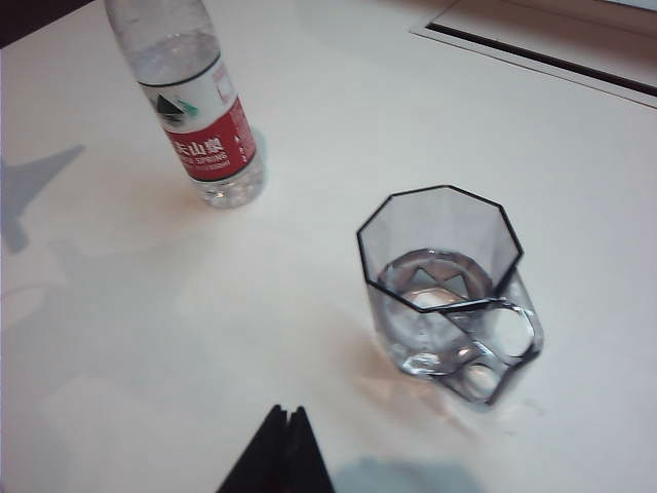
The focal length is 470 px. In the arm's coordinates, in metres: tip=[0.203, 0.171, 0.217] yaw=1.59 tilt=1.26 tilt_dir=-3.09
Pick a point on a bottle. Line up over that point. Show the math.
Bottle: pixel (165, 36)
Spot straight below the gripper: below the picture
Offset right in the picture ≈ -0.099 m
Offset up in the picture ≈ 0.242 m
Picture right, in the arm's axes = (cos(yaw), sin(yaw)) = (cos(1.59), sin(1.59)) = (-0.019, 1.000)
Picture up, in the arm's axes = (-sin(yaw), cos(yaw)) = (-1.000, -0.019)
Move = offset right * picture right + offset up * picture up = -0.099 * (-0.019, 1.000) + 0.242 * (-1.000, -0.019) = (-0.240, -0.104) m
Goal = tip + move = (0.203, 0.171) + (-0.240, -0.104) = (-0.037, 0.067) m
Distance to move = sqrt((-0.240)^2 + (-0.104)^2) = 0.262 m
Lined up before moving (within 0.02 m)? 0.262 >= 0.02, so no
